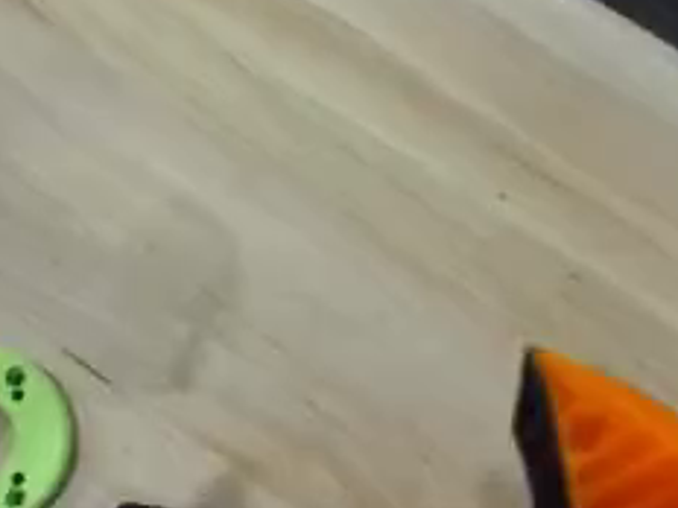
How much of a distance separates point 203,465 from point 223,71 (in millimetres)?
209

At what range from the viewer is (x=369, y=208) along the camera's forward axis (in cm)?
55.9

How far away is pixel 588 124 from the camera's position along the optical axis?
0.583 m

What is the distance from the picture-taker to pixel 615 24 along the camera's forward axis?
0.599 m

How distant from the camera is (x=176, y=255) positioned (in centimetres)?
54.3

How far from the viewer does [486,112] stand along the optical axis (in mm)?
579

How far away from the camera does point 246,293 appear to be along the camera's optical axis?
0.541 metres

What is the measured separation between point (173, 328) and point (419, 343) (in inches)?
4.86

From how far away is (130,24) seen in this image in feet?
1.886

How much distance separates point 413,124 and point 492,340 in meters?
0.121

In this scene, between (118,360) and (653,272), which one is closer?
(118,360)

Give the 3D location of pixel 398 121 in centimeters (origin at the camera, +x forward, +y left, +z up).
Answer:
(57.4, -3.0, 6.9)

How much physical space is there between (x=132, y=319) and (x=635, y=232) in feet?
0.854

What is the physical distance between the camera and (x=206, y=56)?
0.574m

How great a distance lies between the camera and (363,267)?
1.806ft

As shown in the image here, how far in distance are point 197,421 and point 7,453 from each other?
0.309ft

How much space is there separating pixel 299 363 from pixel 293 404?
0.021 meters

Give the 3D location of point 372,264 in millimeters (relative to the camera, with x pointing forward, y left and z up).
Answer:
(551, -16, -6)

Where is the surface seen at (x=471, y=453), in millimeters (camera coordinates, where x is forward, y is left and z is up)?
(530, -64, -99)
